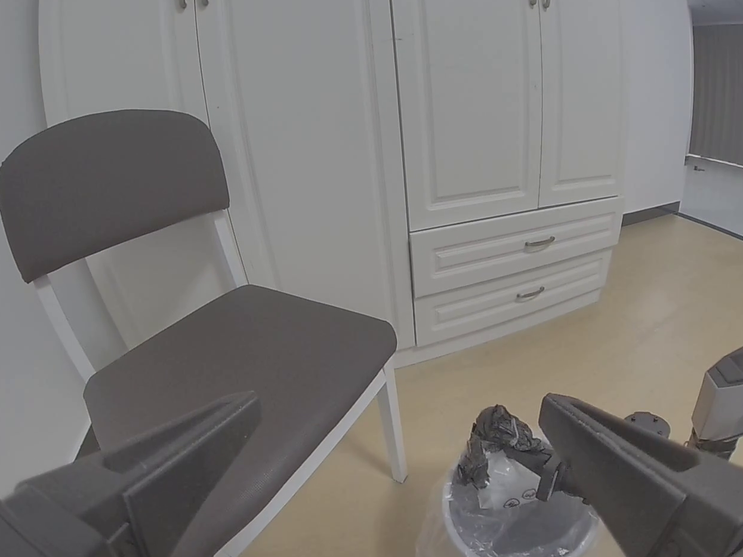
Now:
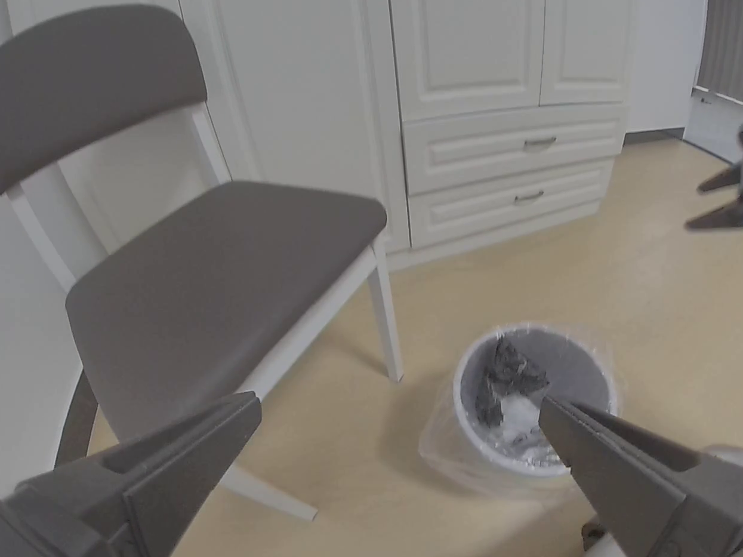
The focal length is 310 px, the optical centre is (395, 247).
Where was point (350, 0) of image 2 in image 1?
[364, 118]
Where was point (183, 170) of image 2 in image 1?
[202, 268]
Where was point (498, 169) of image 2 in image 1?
[500, 270]
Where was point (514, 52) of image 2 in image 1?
[514, 161]
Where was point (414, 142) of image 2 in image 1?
[420, 249]
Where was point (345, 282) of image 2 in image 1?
[357, 401]
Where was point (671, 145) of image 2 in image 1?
[667, 221]
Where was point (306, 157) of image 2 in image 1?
[318, 262]
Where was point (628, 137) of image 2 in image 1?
[625, 219]
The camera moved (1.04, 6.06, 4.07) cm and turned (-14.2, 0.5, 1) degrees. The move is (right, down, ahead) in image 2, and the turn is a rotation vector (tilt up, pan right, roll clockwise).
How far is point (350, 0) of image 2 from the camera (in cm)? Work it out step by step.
Match in image 1: (364, 118)
Lens distortion: too large to triangulate
Depth ≈ 50.1 cm
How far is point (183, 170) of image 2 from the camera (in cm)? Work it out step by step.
Match in image 1: (202, 268)
Lens distortion: too large to triangulate
Depth ≈ 57.7 cm
